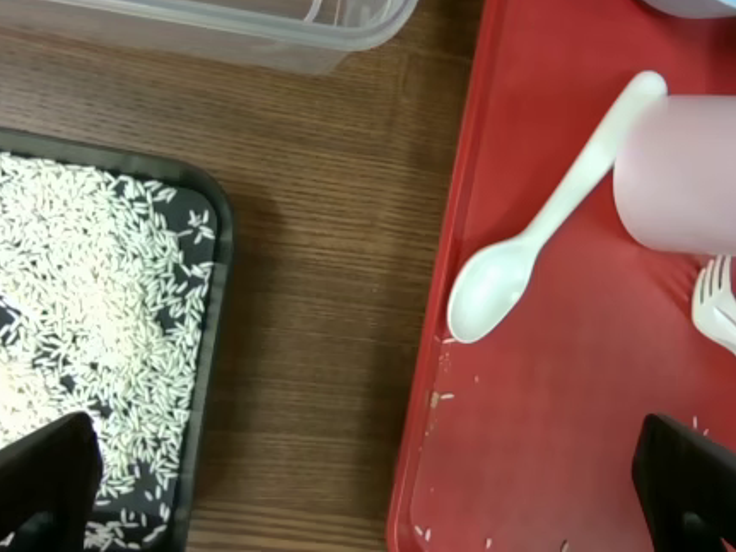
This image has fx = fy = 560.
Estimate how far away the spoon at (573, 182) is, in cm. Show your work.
Real span ≈ 15.7 cm
Endpoints: (451, 330), (661, 78)
Apparent span = √((661 - 451)² + (330 - 78)²) = 328 px
Distance from the camera = focal length × real span / apparent span = 560 × 15.7 / 328 = 26.8 cm
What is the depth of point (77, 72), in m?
0.230
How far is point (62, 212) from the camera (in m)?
0.230
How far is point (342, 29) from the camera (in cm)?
15.0
